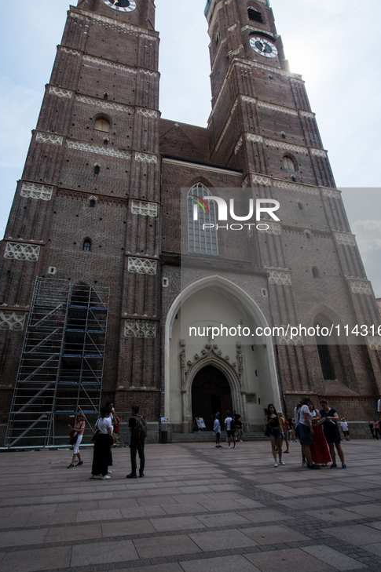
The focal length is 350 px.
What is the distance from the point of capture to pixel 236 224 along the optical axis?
881 inches

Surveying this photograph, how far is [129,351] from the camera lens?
15749mm

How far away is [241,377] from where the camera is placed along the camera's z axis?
1884 centimetres

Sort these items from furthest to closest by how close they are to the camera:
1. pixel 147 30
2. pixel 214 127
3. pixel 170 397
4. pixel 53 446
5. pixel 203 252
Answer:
pixel 214 127
pixel 147 30
pixel 203 252
pixel 170 397
pixel 53 446

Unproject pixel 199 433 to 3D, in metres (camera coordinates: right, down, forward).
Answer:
(0.39, 6.77, 16.51)

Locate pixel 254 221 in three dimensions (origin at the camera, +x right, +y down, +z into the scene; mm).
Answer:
(4002, -4028, 21513)

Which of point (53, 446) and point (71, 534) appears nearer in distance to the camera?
point (71, 534)

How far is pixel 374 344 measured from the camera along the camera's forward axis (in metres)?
19.8

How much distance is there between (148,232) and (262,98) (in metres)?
16.9

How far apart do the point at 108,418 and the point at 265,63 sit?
106 ft

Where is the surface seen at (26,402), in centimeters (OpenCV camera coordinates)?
(-656, 462, 1412)

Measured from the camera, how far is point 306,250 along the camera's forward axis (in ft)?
71.8

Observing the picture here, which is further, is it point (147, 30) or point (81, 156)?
point (147, 30)

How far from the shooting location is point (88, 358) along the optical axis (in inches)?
612

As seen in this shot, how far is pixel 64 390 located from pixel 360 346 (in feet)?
51.6

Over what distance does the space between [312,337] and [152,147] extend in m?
14.6

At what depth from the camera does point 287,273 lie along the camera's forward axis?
66.1ft

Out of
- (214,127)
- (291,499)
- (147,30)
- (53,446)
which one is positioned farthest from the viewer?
(214,127)

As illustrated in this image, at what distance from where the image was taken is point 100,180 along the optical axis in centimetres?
1932

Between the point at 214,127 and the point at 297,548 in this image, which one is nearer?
the point at 297,548

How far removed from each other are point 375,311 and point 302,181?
396 inches

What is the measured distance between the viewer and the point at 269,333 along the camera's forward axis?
18.3 m

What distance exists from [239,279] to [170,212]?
20.1 ft
